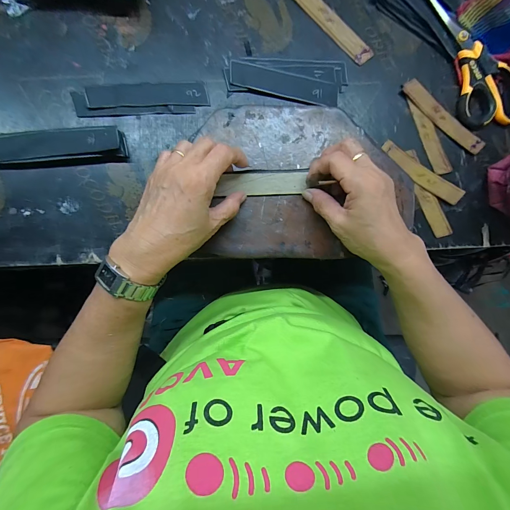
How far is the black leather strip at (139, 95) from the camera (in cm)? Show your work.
Edges: (85, 97), (207, 93)
Physical span ≈ 14.0 cm
Span in the image = √((207 − 85)² + (97 − 93)²) = 122 px
Focal length ≈ 270 px
Depth = focal length × physical span ÷ span in the image = 270 × 14.0 ÷ 122 = 31.0 cm
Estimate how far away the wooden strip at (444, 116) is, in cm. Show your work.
Edges: (404, 83), (479, 152)
Physical span ≈ 13.0 cm
Span in the image = √((479 − 404)² + (152 − 83)²) = 102 px
Depth = focal length × physical span ÷ span in the image = 270 × 13.0 ÷ 102 = 34.4 cm
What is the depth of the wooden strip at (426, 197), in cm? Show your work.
Edges: (405, 152), (445, 236)
Physical span ≈ 12.0 cm
Span in the image = √((445 − 405)² + (236 − 152)²) = 93 px
Depth = focal length × physical span ÷ span in the image = 270 × 12.0 ÷ 93 = 34.8 cm
